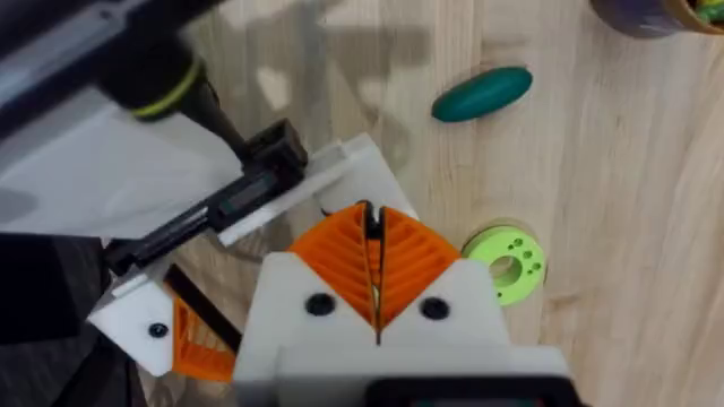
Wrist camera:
**How much length does the dark green oblong vegetable have? (Unit: mm)**
About 89 mm.

**What would you say the width of the dark green oblong vegetable is? (Unit: mm)**
Maybe 33 mm.

**How far is the dark green oblong vegetable from where the picture was taken? (Unit: mm)**
Approximately 355 mm.

**what's the real distance the bucket at (647,18) to the dark green oblong vegetable at (496,88)
(Unit: mm)**
128 mm or so.

